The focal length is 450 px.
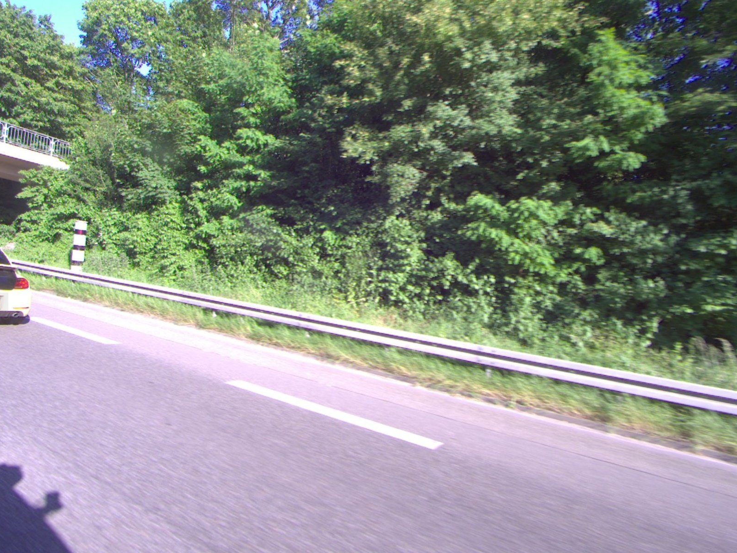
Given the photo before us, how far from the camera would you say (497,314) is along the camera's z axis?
11019mm

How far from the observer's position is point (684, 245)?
9380 millimetres

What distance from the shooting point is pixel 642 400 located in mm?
6665

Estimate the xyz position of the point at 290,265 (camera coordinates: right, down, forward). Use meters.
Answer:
(-2.40, -0.32, 13.97)

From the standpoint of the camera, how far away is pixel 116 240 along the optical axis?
1956 centimetres

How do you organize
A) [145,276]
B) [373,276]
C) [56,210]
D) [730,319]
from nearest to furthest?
[730,319]
[373,276]
[145,276]
[56,210]

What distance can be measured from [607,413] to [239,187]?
12.4 meters

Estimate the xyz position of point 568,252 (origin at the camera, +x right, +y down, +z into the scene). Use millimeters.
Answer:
(4905, -563, 11266)

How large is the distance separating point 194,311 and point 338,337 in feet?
14.1

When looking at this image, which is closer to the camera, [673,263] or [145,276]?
[673,263]

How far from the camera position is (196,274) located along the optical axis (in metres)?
15.9

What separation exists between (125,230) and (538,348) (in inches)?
685

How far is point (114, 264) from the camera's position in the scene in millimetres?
16069

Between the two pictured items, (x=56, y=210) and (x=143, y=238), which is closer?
(x=143, y=238)

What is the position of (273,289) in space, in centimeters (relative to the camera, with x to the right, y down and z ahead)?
(-297, 39, 1409)

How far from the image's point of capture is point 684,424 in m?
6.43

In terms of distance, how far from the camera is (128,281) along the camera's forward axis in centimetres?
1323

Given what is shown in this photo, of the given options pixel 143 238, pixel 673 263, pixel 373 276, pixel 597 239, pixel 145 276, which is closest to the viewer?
pixel 673 263

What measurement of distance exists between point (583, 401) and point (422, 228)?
6.45 metres

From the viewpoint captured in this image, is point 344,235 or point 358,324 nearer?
point 358,324

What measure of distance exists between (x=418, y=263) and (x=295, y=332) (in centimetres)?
394

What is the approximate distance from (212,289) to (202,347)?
17.4ft

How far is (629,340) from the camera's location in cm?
908
